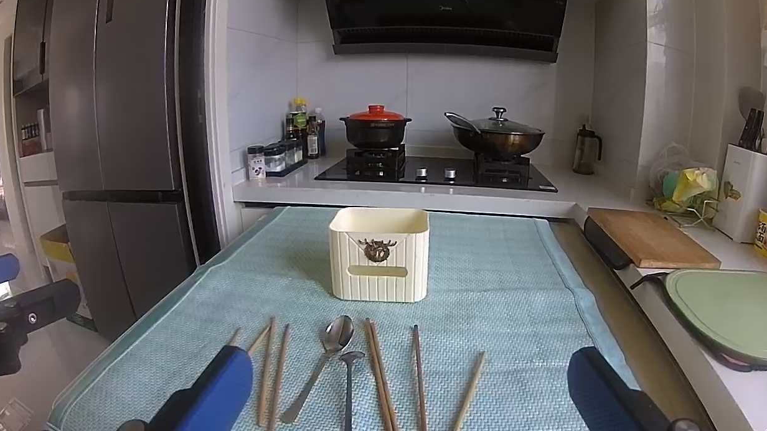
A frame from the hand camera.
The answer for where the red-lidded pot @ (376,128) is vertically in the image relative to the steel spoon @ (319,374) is up.
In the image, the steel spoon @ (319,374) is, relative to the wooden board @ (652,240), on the left.
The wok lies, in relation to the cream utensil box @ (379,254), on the right side of it in the image.
